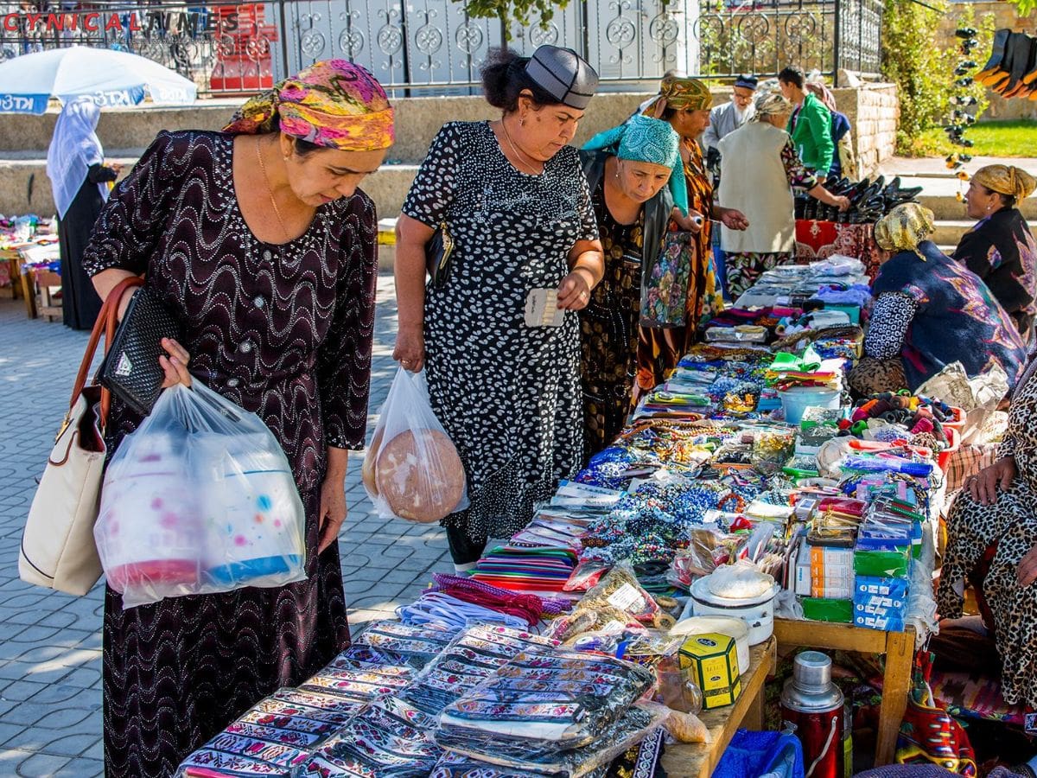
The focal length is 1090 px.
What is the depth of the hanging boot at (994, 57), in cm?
732.0
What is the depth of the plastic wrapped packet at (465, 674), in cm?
209.0
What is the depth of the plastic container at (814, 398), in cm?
404.7
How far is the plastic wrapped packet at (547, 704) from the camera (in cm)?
189.1
